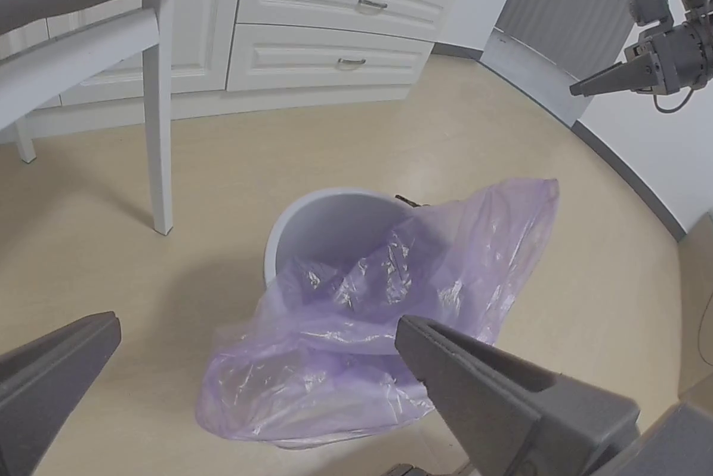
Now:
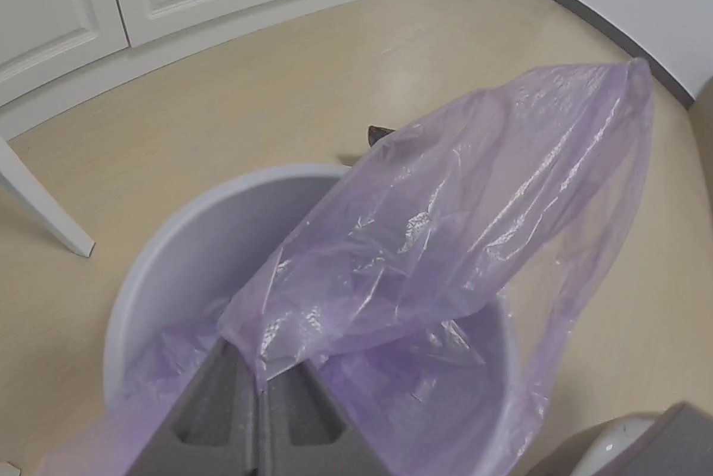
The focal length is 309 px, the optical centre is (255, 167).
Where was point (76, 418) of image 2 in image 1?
[127, 354]
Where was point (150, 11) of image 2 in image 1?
[249, 68]
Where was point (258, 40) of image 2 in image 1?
[317, 113]
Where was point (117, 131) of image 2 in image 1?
[200, 150]
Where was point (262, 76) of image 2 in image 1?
[317, 142]
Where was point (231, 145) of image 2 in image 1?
[288, 185]
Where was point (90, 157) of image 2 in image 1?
[175, 163]
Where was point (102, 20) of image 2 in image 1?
[214, 64]
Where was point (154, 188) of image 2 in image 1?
[226, 200]
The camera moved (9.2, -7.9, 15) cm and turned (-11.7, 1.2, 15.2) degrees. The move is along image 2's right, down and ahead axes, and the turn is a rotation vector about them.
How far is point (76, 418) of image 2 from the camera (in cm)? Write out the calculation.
In image 1: (127, 354)
Lens distortion: too large to triangulate
Depth ≈ 27.4 cm
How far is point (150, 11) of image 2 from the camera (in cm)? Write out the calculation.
In image 1: (249, 68)
Lens distortion: too large to triangulate
Depth ≈ 56.0 cm
